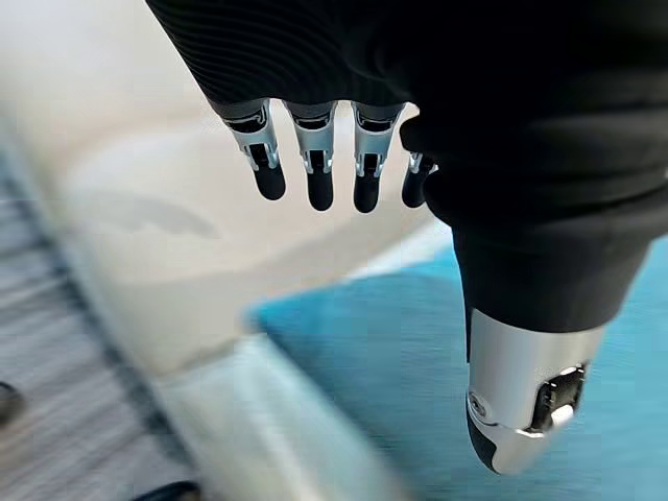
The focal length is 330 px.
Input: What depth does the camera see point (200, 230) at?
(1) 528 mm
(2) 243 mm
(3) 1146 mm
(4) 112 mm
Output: 2
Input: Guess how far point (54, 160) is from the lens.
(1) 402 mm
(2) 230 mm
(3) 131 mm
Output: 2
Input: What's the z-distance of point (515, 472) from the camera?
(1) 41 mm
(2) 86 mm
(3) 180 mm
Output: 2
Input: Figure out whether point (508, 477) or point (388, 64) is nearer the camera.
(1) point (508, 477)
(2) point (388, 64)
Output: 2
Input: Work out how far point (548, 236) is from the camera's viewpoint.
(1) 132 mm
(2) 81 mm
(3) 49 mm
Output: 3
